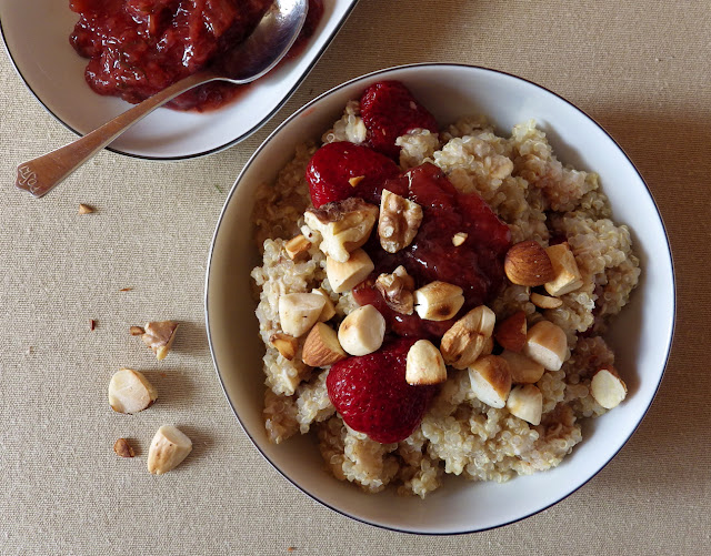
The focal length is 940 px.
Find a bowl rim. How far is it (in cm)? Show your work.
Pixel: (301, 112)
Endpoints: (281, 125), (601, 468)
Size in pixels = sqrt((601 - 281)^2 + (468 - 125)^2) = 469 px
Physical size: about 14.8 cm
Depth = focal length * physical size / size in pixels = 940 * 14.8 / 469 = 29.7 cm
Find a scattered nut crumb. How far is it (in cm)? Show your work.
Pixel: (130, 392)
Endpoints: (109, 385), (157, 398)
Size in pixels = sqrt((157 - 109)^2 + (398 - 385)^2) = 50 px
Physical size: about 1.7 cm
Depth = focal length * physical size / size in pixels = 940 * 1.7 / 50 = 32.0 cm
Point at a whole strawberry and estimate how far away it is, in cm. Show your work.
Pixel: (379, 393)
Endpoints: (340, 361), (417, 425)
Size in pixels = sqrt((417 - 340)^2 + (425 - 361)^2) = 100 px
Physical size: about 3.0 cm
Depth = focal length * physical size / size in pixels = 940 * 3.0 / 100 = 28.2 cm
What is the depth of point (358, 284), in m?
0.288
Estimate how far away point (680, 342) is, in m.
0.327
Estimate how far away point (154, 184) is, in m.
0.335
